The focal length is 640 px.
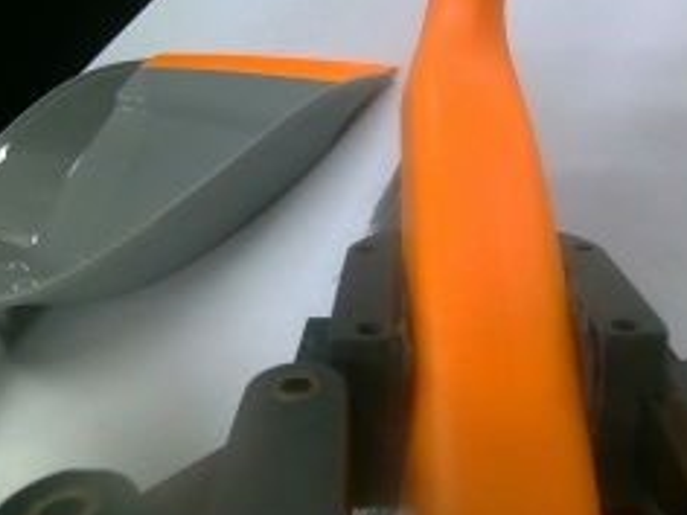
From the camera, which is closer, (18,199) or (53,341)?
(53,341)

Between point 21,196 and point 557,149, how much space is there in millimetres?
241

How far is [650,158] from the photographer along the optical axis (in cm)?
14.6

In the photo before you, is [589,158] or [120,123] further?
[120,123]

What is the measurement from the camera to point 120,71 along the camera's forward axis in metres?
0.340

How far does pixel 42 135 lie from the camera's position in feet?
1.047

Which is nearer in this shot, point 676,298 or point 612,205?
point 676,298

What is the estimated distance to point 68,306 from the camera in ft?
0.817

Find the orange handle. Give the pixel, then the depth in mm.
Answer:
(481,161), 89 mm

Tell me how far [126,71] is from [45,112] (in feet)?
0.148

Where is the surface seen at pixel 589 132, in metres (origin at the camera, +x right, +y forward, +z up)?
(0.065, 0.161, 0.033)

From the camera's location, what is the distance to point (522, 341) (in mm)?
76

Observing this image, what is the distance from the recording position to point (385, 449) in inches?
3.05

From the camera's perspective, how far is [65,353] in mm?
232

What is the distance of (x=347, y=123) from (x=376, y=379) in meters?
0.158

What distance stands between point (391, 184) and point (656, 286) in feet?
0.288

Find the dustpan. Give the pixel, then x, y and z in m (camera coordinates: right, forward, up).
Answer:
(117, 190), at (-0.095, 0.282, 0.029)

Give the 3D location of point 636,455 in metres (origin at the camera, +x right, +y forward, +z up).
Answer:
(0.035, 0.073, -0.024)

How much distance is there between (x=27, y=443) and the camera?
212 mm
